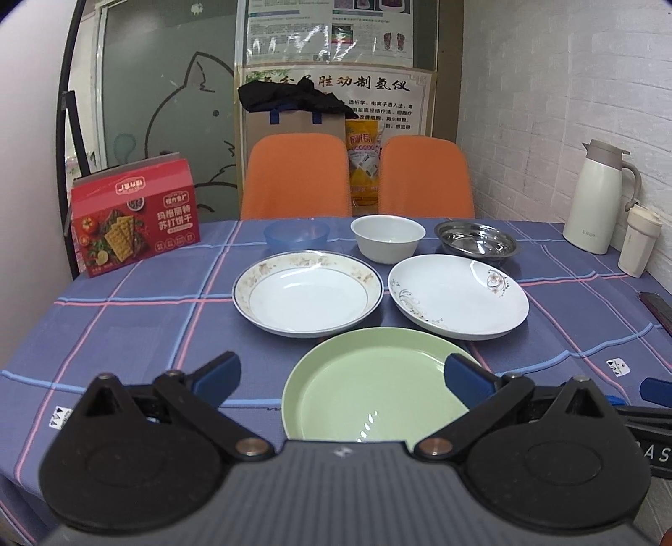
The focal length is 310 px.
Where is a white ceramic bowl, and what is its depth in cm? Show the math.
Pixel: (388, 247)
Edge pixels: (355, 236), (418, 242)
Size in the image = sqrt((418 - 355)^2 + (242 - 236)^2) = 63 px
Real size: about 9.0 cm
Distance = focal length * real size / size in the image = 310 * 9.0 / 63 = 44.3 cm
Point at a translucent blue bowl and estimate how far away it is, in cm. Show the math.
Pixel: (278, 241)
Edge pixels: (265, 237), (328, 232)
Size in the image = sqrt((328 - 265)^2 + (237 - 232)^2) = 63 px
Real size: about 9.8 cm
Distance = focal length * real size / size in the image = 310 * 9.8 / 63 = 48.2 cm
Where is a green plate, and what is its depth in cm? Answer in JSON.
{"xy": [372, 384], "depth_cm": 27.0}
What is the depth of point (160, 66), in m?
1.091
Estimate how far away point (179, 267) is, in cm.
44.4
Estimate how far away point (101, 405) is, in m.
0.068
